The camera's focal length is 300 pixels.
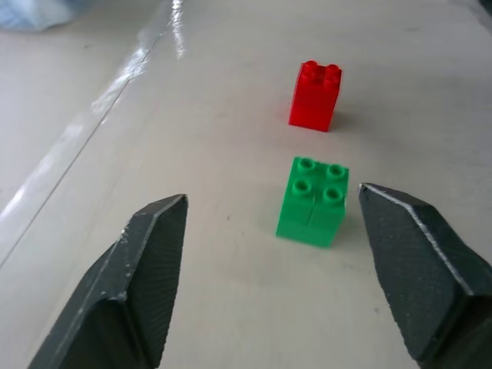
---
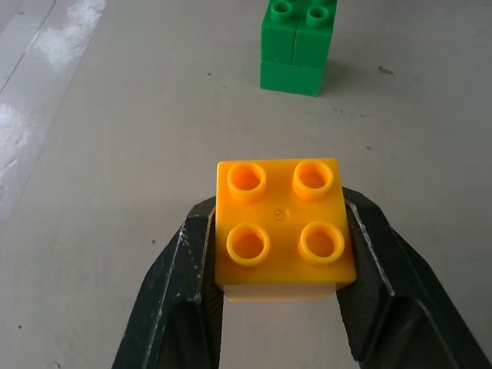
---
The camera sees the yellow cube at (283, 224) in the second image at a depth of 8 centimeters.
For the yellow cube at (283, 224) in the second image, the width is 3 centimeters.
